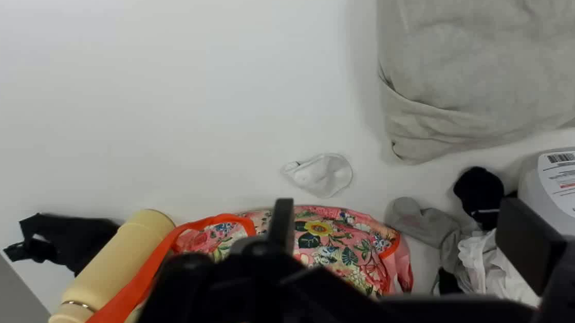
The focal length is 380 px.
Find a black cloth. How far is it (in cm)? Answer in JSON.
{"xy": [479, 186], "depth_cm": 57.0}
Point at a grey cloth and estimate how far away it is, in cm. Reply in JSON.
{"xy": [507, 56], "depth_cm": 43.9}
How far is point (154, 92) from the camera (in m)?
0.588
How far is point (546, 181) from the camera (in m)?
0.487
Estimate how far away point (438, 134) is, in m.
0.504
